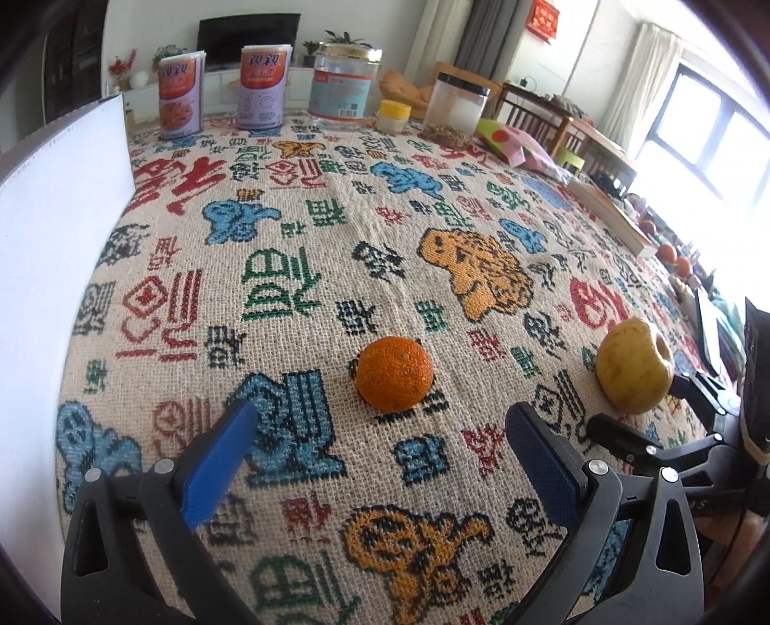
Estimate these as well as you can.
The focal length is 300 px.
Jaw opening for the small orange tangerine near (395, 374)? Answer: ~3.3 centimetres
How far is the small yellow-lidded jar near (393, 114) from where the picture was taken? Answer: ~35.6 centimetres
